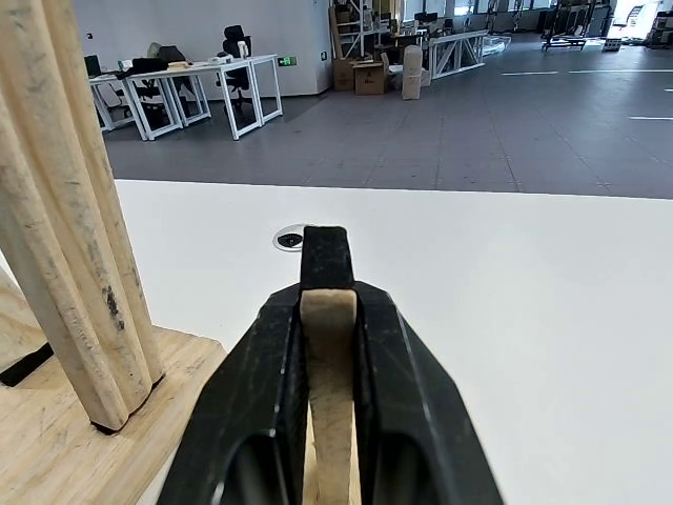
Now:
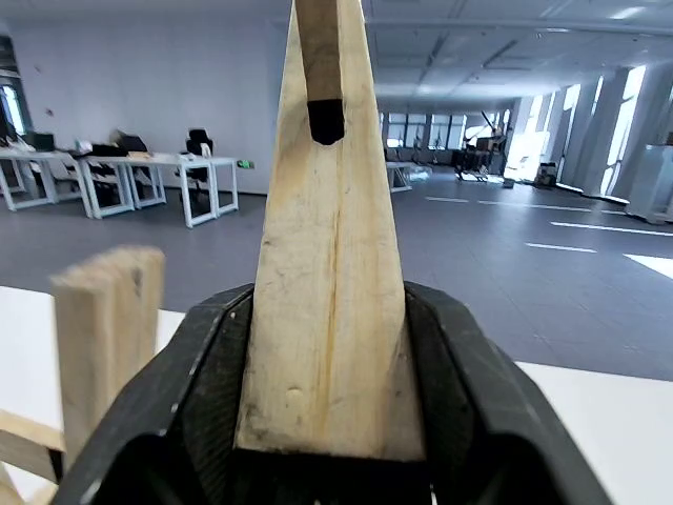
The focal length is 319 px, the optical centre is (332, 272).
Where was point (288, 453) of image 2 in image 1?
moved
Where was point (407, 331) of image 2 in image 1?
on the gripper
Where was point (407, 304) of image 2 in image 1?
on the gripper
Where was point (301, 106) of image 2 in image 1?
moved
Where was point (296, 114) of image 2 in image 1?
moved
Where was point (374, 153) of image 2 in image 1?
moved
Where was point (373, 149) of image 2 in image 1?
moved
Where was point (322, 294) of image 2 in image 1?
moved
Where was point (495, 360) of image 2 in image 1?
on the gripper
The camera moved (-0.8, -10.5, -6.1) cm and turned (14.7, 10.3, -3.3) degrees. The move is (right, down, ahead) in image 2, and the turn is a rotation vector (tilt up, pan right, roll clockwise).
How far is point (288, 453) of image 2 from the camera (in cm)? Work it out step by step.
In image 1: it moved, so can't triangulate
Depth ≈ 6.9 cm
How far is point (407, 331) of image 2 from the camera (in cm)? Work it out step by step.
In image 1: it moves with the camera, so can't triangulate
Depth ≈ 7.7 cm
